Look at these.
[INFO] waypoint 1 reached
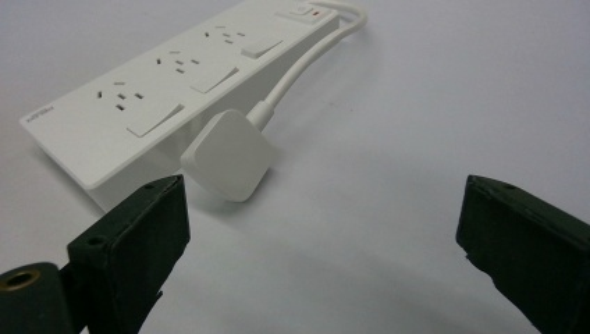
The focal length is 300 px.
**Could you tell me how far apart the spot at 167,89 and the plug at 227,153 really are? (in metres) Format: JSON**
{"result_m": 0.07}

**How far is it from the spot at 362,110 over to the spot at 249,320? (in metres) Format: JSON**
{"result_m": 0.14}

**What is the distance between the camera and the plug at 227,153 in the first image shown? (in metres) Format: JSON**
{"result_m": 0.14}

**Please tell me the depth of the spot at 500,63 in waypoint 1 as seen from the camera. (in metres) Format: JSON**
{"result_m": 0.22}

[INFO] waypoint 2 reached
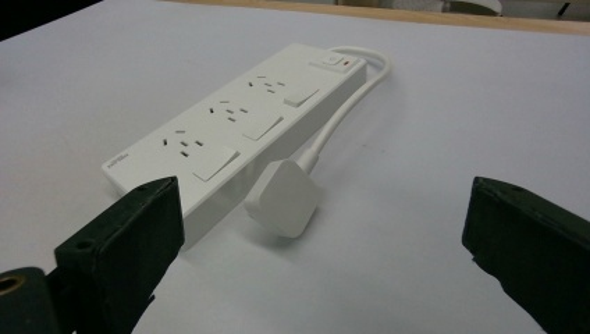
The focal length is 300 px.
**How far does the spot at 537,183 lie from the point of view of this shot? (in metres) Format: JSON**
{"result_m": 0.19}

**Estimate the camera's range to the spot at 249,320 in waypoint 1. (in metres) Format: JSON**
{"result_m": 0.12}

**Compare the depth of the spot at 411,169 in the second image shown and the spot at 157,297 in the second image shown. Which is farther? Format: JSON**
{"result": "spot at 411,169 in the second image shown"}

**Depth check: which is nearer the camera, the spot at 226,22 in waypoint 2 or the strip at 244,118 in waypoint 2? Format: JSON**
{"result": "strip at 244,118 in waypoint 2"}

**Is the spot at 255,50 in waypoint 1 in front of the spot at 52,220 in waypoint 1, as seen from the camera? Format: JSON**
{"result": false}

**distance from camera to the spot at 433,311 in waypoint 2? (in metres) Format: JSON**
{"result_m": 0.14}

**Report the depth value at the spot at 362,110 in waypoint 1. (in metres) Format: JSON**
{"result_m": 0.19}

